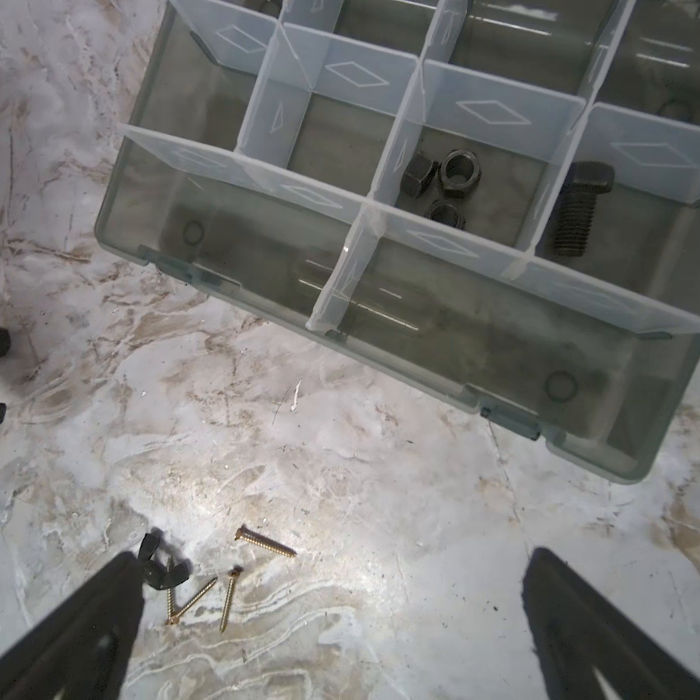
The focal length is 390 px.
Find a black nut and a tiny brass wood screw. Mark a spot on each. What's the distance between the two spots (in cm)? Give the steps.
Black nut: at (461, 171), depth ≈ 22.3 cm
Tiny brass wood screw: at (243, 533), depth ≈ 25.3 cm
Gap in the image plane ≈ 24.3 cm
Depth gap = 25.3 − 22.3 = 3.0 cm
Straight-line distance = √(gap in the image plane² + depth gap²) = √(24.3² + 3.0²) = 24.5 cm
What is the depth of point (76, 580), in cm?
28.2
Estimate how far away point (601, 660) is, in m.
0.07
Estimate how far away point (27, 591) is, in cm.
29.2
